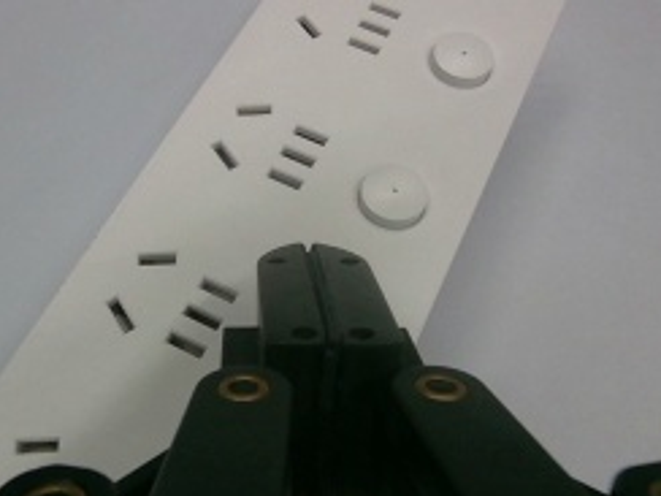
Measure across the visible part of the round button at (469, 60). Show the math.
Actual span ≈ 1.4 cm
Opposite edges: (432, 60), (491, 60)
Span in the image = 491 - 432 = 59 px
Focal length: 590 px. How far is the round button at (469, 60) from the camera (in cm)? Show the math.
Distance from the camera = focal length * actual span / span in the image = 590 * 1.4 / 59 = 14.0 cm
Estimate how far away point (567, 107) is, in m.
0.173
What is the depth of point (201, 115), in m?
0.132
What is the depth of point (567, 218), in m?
0.159
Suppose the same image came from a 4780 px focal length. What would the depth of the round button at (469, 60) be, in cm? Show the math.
Distance from the camera = focal length * actual span / span in the image = 4780 * 1.4 / 59 = 113.4 cm
